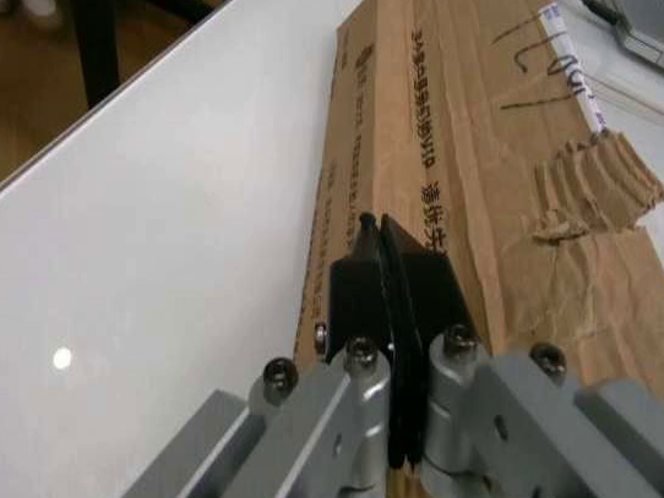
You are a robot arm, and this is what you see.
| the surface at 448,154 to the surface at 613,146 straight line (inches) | 2 |
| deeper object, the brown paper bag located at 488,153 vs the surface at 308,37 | surface at 308,37 |
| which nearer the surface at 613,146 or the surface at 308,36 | surface at 613,146 |
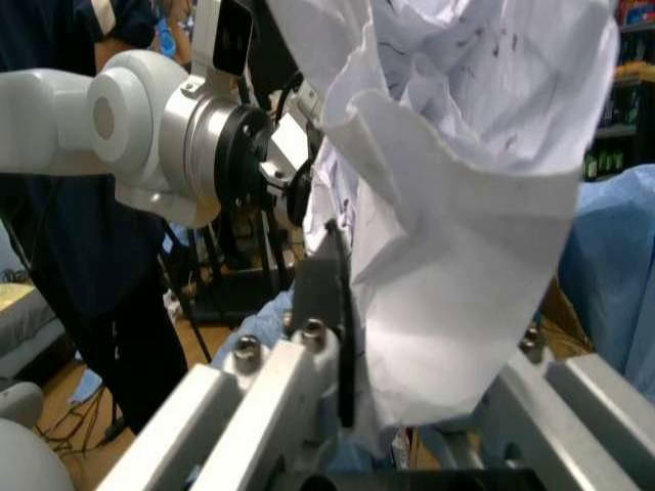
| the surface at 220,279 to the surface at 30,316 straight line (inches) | 44 |
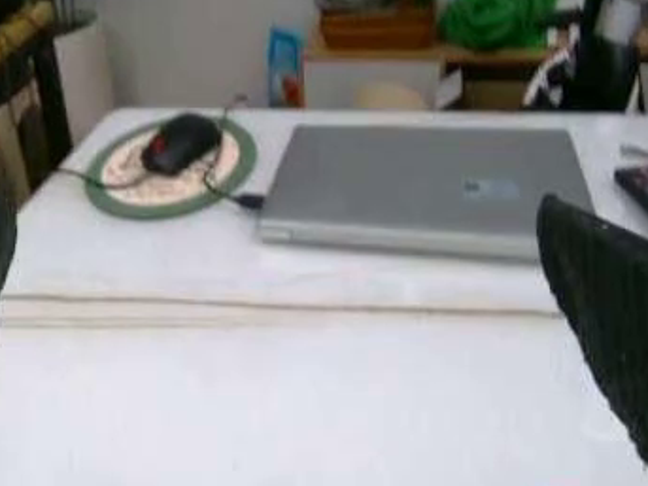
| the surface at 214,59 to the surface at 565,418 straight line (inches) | 92 |
